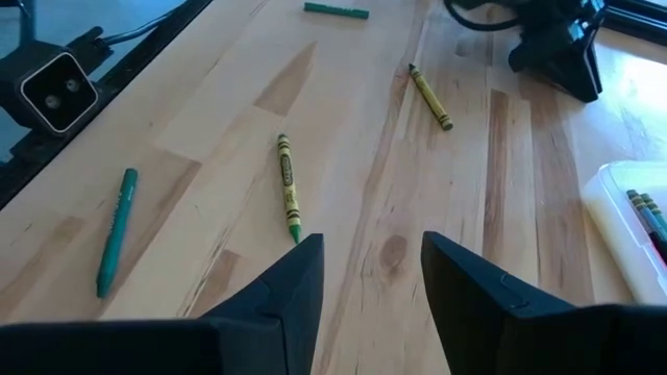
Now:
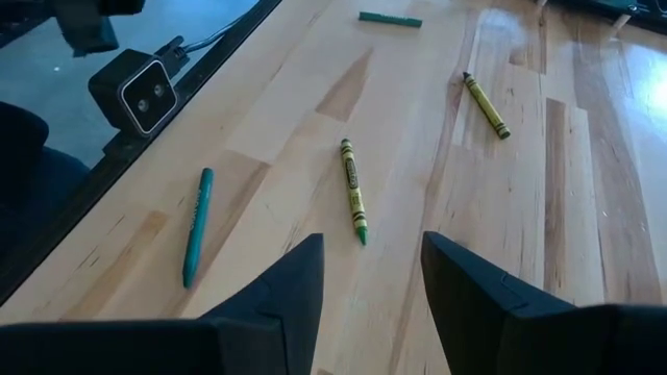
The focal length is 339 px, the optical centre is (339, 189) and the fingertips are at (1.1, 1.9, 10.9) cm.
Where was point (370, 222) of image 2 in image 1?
[304, 220]
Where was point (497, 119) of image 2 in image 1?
[441, 111]
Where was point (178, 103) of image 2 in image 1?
[100, 99]
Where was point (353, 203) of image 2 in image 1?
[287, 201]
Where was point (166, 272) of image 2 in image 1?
[78, 281]
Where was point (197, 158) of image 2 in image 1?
[120, 158]
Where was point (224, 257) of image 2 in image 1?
[145, 263]
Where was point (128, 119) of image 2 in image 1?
[34, 117]
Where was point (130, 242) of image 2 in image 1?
[39, 251]
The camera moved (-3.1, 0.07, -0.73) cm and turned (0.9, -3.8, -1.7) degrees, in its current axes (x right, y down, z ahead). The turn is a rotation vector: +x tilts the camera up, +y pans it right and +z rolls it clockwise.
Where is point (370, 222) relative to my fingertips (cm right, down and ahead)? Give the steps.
Match in image 1: (304, 220)
Lens distortion: small
Without the rotation = (304, 220) rotated by (-0.9, 3.8, 1.7) degrees = (326, 225)
Shift in x = 326 - 370 = -44 px
Pixels from centre = 326 - 339 = -13 px
Depth = (focal length · move right - pixels from centre · move ahead) / shift = (339 · (-3.1) - (-13) · (-0.73)) / (-44) = (-1050.9 - 9.49) / (-44) = -1060.39 / (-44) = 24.1 cm
Right of the camera = (x - centre x) · depth / focal length = (370 - 339) · 24.1 / 339 = 2.2 cm
Down from the camera = (y - centre y) · depth / focal length = (222 - 189) · 24.1 / 339 = 2.3 cm
From the fingertips = (right, down, depth) - fingertips = (2.2, 2.3, 24.1) - (1.1, 1.9, 10.9) = (1.1, 0.4, 13.2) cm
Would the fingertips close on that exact spot? no
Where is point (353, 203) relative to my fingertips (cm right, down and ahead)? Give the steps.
Match in image 1: (287, 201)
Lens distortion: small
Without the rotation = (287, 201) rotated by (-0.9, 3.8, 1.7) degrees = (309, 205)
Shift in x = 309 - 353 = -44 px
Pixels from centre = 309 - 339 = -30 px
Depth = (focal length · move right - pixels from centre · move ahead) / shift = (339 · (-3.1) - (-30) · (-0.73)) / (-44) = (-1050.9 - 21.9) / (-44) = -1072.8 / (-44) = 24.4 cm
Right of the camera = (x - centre x) · depth / focal length = (353 - 339) · 24.4 / 339 = 1.0 cm
Down from the camera = (y - centre y) · depth / focal length = (203 - 189) · 24.4 / 339 = 1.0 cm
From the fingertips = (right, down, depth) - fingertips = (1.0, 1.0, 24.4) - (1.1, 1.9, 10.9) = (-0.1, -0.9, 13.5) cm
Would the fingertips close on that exact spot? no
